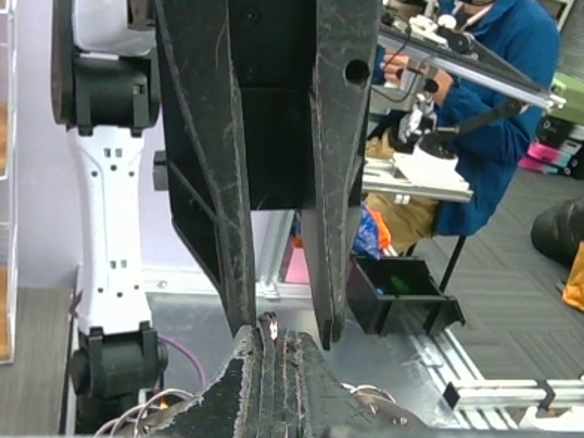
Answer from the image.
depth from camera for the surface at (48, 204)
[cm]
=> About 82.2 centimetres from the camera.
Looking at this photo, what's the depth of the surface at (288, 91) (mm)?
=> It's about 200 millimetres away.
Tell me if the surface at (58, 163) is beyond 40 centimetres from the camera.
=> yes
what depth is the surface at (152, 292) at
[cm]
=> 86.9 centimetres, roughly.
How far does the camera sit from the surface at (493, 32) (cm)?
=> 138.9 centimetres from the camera.
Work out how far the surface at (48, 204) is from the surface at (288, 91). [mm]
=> Around 710 millimetres, point to point.
